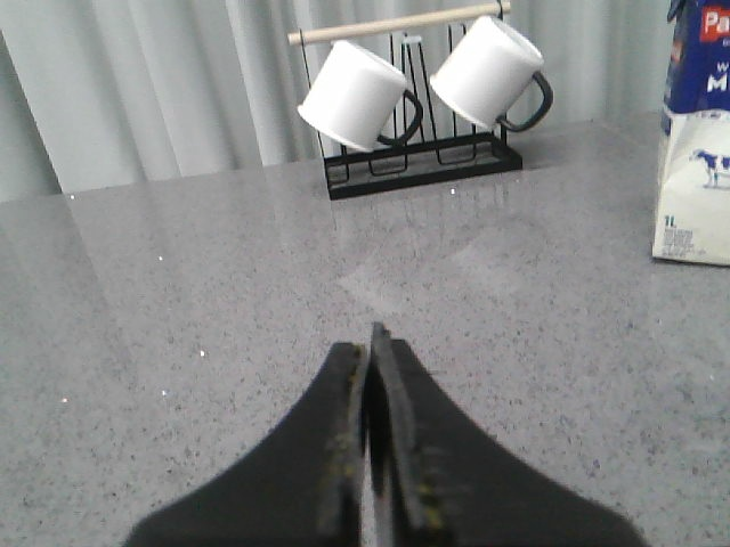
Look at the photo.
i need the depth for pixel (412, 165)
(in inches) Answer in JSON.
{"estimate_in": 27.4}
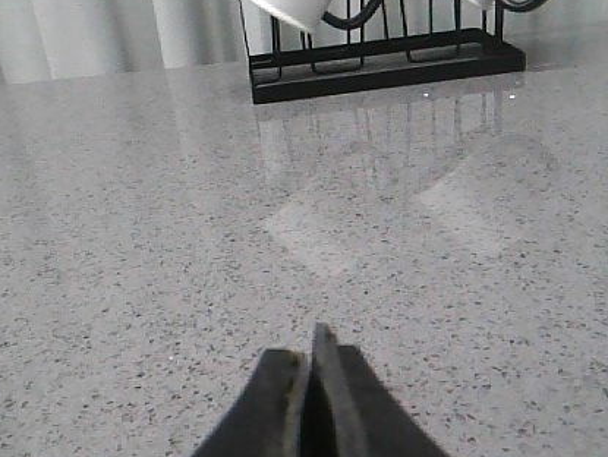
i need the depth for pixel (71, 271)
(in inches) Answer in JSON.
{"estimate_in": 13.5}
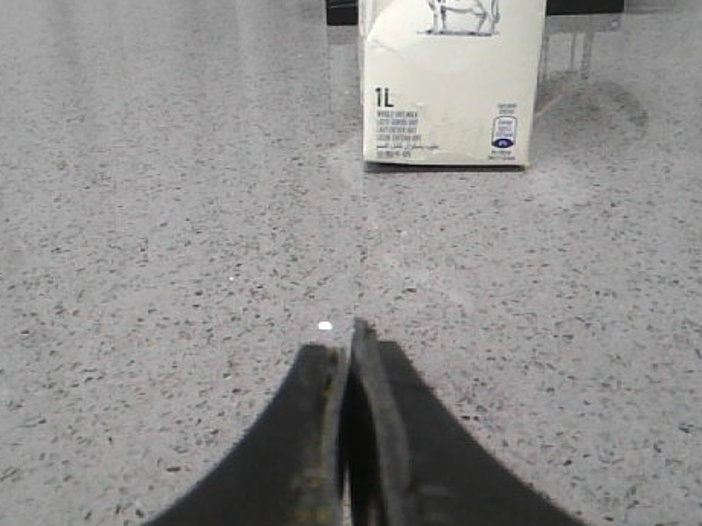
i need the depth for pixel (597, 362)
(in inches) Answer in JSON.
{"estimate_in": 8.7}
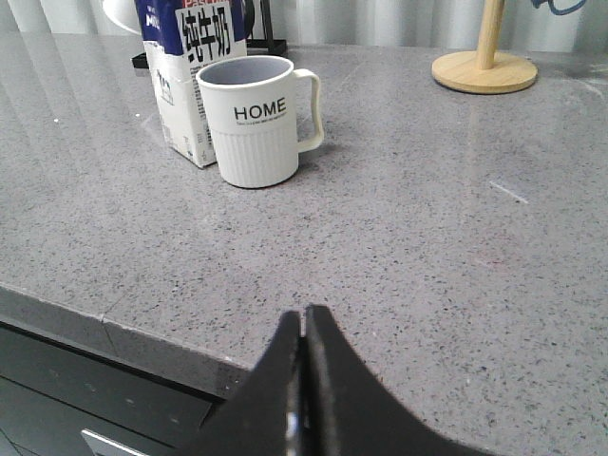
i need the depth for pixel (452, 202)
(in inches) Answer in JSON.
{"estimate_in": 15.1}
